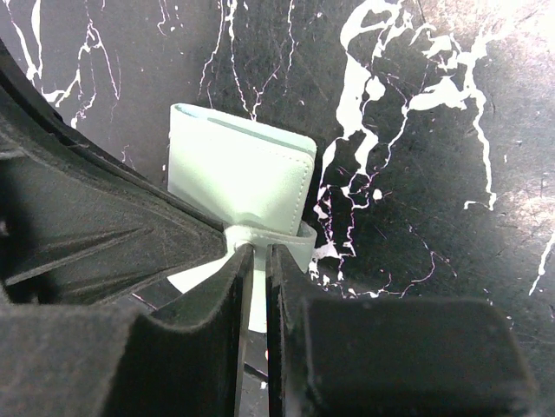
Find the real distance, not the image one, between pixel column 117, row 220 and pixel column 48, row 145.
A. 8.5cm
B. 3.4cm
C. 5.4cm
B
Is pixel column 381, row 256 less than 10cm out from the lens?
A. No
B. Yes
A
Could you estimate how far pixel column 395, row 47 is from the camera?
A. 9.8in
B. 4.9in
B
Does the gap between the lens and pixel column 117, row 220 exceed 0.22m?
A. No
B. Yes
A
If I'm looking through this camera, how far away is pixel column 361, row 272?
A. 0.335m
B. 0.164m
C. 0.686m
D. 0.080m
B
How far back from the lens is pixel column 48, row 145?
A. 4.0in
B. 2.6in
A
